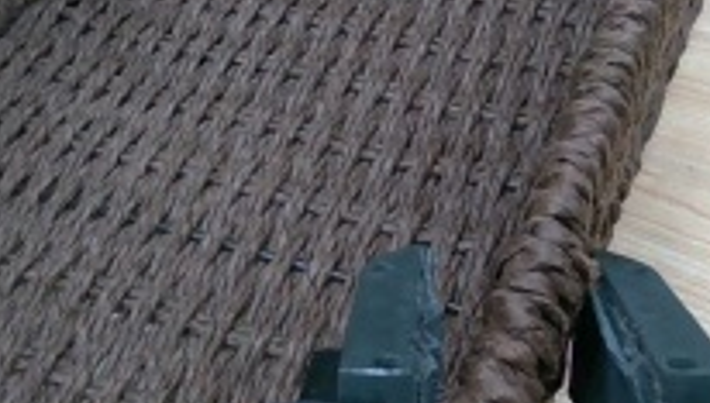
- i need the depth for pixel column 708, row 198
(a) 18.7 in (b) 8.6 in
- (b) 8.6 in
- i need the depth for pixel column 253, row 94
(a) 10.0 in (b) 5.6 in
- (a) 10.0 in
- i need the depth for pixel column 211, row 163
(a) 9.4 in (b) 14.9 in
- (a) 9.4 in
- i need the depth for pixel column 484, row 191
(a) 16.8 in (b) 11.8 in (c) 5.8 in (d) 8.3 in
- (d) 8.3 in
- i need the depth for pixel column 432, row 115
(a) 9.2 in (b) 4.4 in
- (a) 9.2 in
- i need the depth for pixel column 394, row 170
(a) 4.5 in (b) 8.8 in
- (b) 8.8 in
